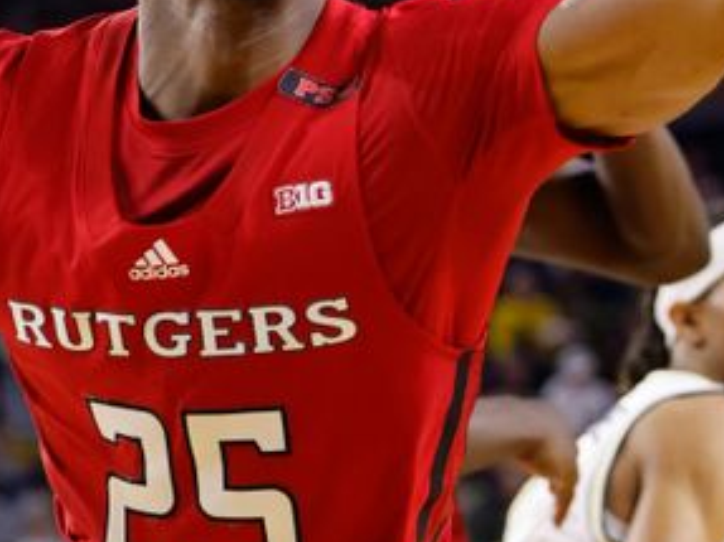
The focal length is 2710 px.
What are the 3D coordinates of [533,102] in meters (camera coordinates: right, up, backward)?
(0.22, 0.21, -3.45)

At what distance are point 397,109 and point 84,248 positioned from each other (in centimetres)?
48

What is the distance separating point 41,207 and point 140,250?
239mm

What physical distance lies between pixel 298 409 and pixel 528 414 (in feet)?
5.02

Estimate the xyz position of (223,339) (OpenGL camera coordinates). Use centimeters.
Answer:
(-18, -9, -357)

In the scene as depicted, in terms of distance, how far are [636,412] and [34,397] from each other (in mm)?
1836

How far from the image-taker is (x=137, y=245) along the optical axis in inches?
143

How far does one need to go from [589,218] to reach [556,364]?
12.1 meters

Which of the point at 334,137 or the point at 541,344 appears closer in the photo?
the point at 334,137

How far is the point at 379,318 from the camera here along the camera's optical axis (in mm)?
3539

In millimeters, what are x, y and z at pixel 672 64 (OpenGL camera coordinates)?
(370, 247, -3254)

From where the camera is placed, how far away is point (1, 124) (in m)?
3.93

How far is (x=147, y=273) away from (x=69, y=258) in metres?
0.15

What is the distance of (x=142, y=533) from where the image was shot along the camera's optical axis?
3.73 m

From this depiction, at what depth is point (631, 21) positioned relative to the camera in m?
3.28

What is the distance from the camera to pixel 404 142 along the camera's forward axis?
3531 mm

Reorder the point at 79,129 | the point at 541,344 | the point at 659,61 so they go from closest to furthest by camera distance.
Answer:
the point at 659,61 → the point at 79,129 → the point at 541,344

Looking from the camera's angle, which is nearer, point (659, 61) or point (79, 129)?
point (659, 61)

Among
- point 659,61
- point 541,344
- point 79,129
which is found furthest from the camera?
point 541,344

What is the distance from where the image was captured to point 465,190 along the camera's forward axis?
3527 mm

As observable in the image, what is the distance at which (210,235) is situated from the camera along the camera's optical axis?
3582 millimetres

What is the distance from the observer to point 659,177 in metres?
4.00
